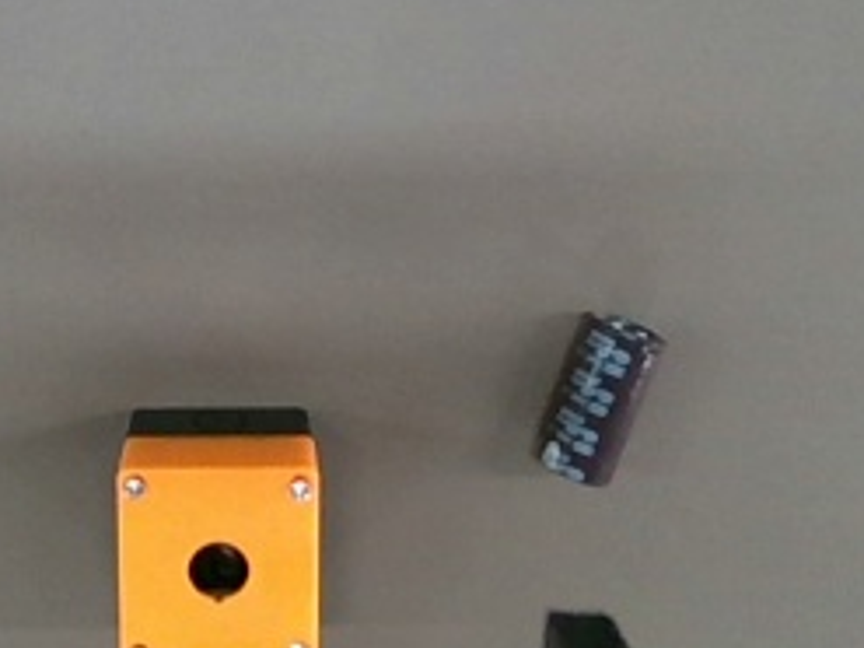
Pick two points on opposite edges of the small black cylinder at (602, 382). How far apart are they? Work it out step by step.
Actual size ≈ 6.6 cm
Opposite edges: (565, 479), (627, 319)
Size in the image = √((627 - 565)² + (479 - 319)²) = 172 px
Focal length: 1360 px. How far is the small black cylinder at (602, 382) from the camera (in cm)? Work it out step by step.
Depth = focal length · actual size / size in the image = 1360 · 6.6 / 172 = 52.2 cm
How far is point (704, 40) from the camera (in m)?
0.52
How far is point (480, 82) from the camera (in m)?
0.52
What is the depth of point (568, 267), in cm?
53.1
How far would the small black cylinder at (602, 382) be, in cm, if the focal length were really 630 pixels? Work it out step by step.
Depth = focal length · actual size / size in the image = 630 · 6.6 / 172 = 24.2 cm
